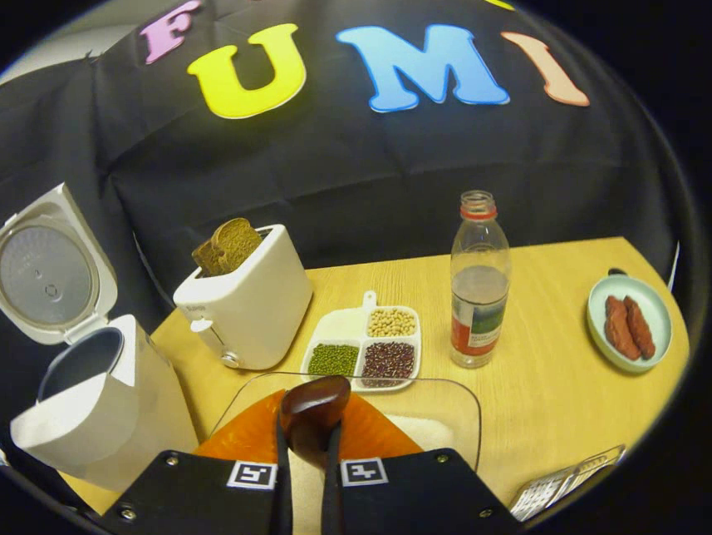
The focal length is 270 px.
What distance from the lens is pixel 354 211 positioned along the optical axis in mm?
615

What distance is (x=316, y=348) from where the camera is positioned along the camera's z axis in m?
0.375

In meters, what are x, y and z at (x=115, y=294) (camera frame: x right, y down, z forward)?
(-0.329, 0.039, 0.258)

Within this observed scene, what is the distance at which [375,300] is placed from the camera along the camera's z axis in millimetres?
446

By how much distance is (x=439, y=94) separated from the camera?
45.1 centimetres

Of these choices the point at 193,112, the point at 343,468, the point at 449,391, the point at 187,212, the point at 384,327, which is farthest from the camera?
the point at 187,212

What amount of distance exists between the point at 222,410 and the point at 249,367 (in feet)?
0.282

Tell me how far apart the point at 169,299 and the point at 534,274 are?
1036 millimetres

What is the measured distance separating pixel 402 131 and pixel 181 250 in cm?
71.8

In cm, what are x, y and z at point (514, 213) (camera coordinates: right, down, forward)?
(38.7, -14.7, 54.9)

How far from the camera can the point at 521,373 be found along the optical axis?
0.848ft

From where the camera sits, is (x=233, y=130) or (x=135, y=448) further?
(x=233, y=130)

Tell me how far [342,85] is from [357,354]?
1.984 feet

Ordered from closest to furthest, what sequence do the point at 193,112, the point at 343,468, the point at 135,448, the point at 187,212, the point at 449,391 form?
the point at 343,468 < the point at 135,448 < the point at 449,391 < the point at 193,112 < the point at 187,212

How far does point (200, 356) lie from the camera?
15.93 inches

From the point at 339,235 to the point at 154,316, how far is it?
75.1 centimetres

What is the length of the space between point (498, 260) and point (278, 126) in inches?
22.01

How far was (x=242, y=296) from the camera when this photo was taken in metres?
0.292

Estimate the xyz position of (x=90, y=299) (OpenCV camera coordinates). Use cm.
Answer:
(-37.3, 4.7, 23.8)

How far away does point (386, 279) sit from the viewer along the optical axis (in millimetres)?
514

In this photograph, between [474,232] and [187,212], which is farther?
[187,212]

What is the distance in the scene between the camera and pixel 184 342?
1.488ft
